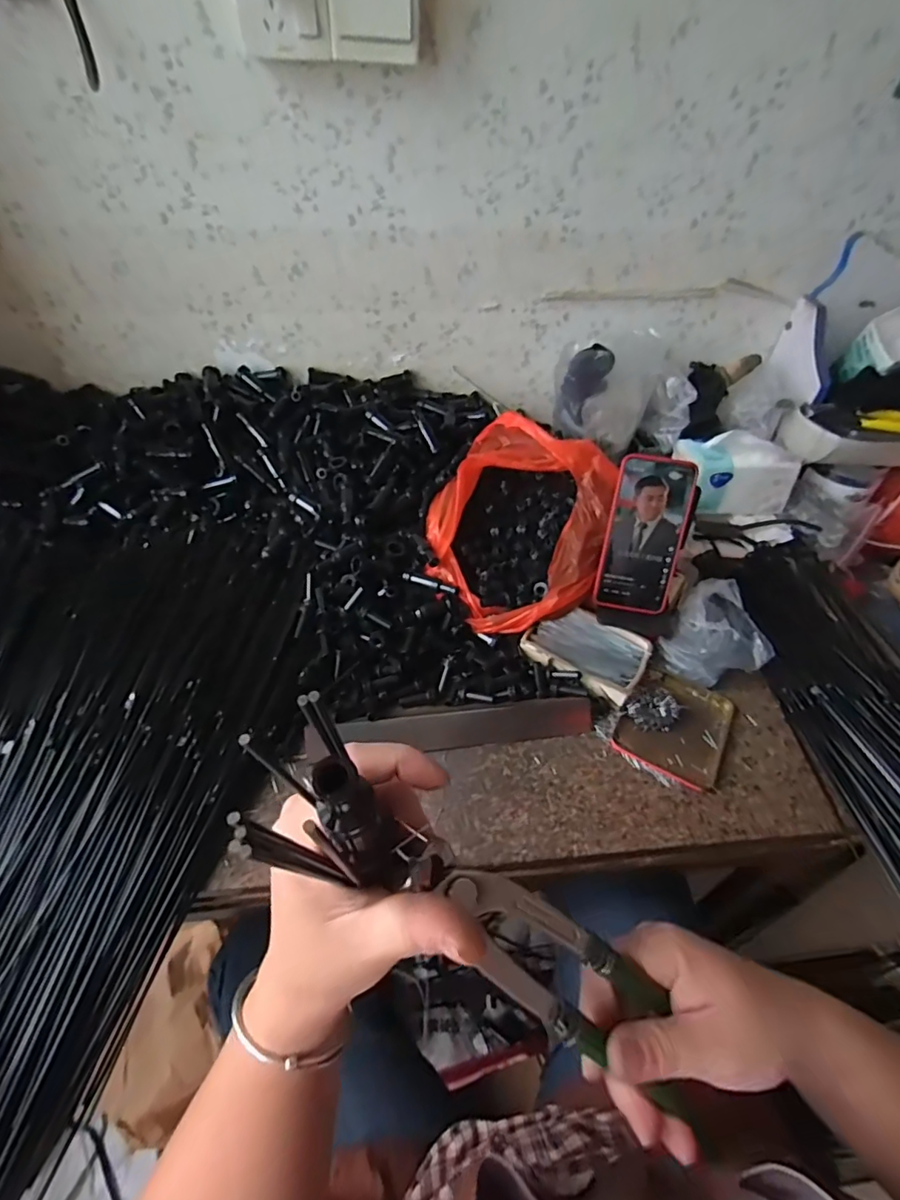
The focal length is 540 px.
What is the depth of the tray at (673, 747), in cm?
55.6
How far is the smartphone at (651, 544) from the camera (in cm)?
56.9
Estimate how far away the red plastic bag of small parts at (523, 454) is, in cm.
62.4
